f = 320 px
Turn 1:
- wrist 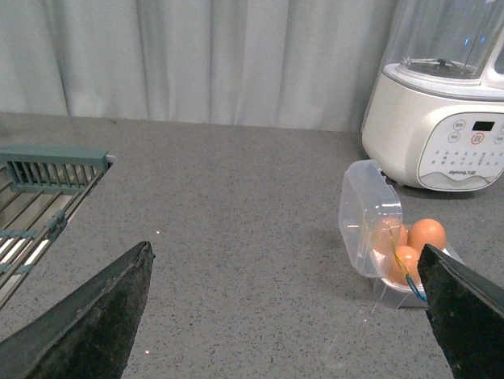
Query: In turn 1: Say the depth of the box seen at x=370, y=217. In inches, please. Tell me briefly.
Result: About 11.8 in.
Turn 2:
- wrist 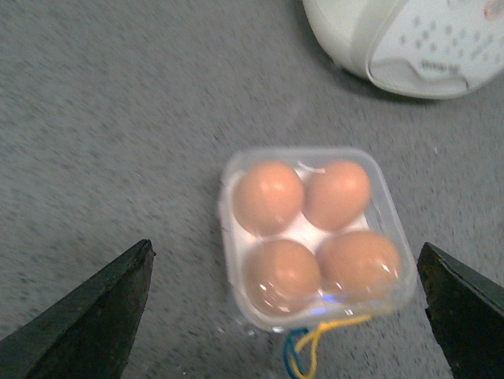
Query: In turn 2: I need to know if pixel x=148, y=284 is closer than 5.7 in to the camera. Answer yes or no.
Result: Yes
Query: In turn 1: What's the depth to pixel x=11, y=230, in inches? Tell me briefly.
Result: It's roughly 19.7 in from the lens.
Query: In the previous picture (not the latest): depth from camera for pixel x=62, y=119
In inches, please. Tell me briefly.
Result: Roughly 28.6 in from the viewpoint.
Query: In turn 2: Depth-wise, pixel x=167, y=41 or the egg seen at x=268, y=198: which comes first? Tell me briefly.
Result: It's the egg seen at x=268, y=198.
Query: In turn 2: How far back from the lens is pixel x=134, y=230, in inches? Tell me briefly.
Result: I'd say 7.9 in.
